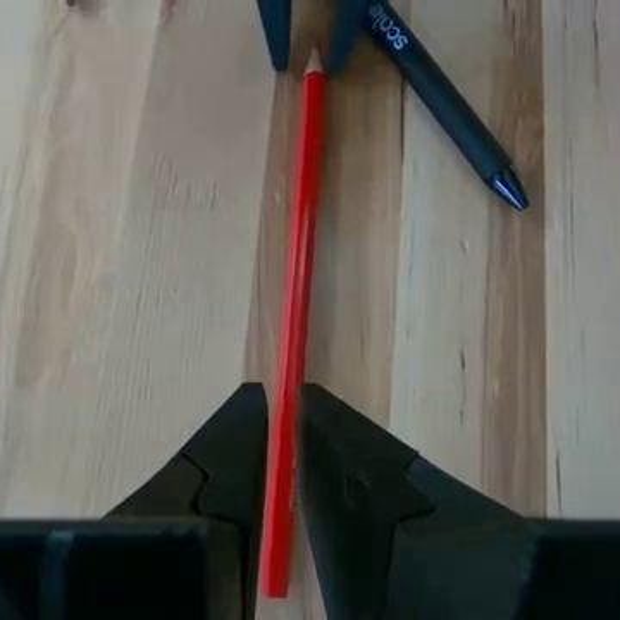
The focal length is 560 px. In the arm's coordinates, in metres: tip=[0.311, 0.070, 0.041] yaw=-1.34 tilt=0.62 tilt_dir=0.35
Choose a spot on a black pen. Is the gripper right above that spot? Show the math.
Black pen: pixel (452, 105)
Spot straight below the gripper: (289, 430)
Error right in the picture ≈ 0.055 m
Error up in the picture ≈ 0.101 m
Picture right, in the arm's axes = (cos(yaw), sin(yaw)) = (cos(-1.34), sin(-1.34)) = (0.229, -0.973)
Picture up, in the arm's axes = (-sin(yaw), cos(yaw)) = (0.973, 0.229)
Move = error right · picture right + error up · picture up = 0.055 · (0.229, -0.973) + 0.101 · (0.973, 0.229) = (0.111, -0.030) m
New position = tip + move = (0.311, 0.070) + (0.111, -0.030) = (0.422, 0.040) m
Length of the move = √(0.111² + (-0.030)²) = 0.115 m
Lined up (within 0.02 m)? 0.115 ≥ 0.02, so no
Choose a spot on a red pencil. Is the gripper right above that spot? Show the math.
Red pencil: pixel (290, 328)
Spot straight below the gripper: (289, 430)
Error right in the picture ≈ 0.001 m
Error up in the picture ≈ 0.031 m
Picture right, in the arm's axes = (cos(yaw), sin(yaw)) = (cos(-1.34), sin(-1.34)) = (0.229, -0.973)
Picture up, in the arm's axes = (-sin(yaw), cos(yaw)) = (0.973, 0.229)
Move = error right · picture right + error up · picture up = 0.001 · (0.229, -0.973) + 0.031 · (0.973, 0.229) = (0.030, 0.006) m
New position = tip + move = (0.311, 0.070) + (0.030, 0.006) = (0.341, 0.076) m
Length of the move = √(0.030² + 0.006²) = 0.031 m
Lined up (within 0.02 m)? 0.031 ≥ 0.02, so no
